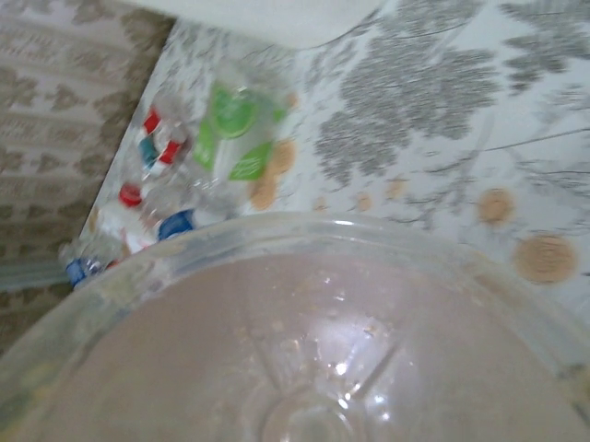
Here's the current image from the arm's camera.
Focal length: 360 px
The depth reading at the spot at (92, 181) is 66 centimeters.
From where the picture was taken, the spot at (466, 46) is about 22 centimeters away.
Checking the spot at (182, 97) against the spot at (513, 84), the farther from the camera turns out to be the spot at (182, 97).
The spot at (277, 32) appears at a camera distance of 27 centimeters.
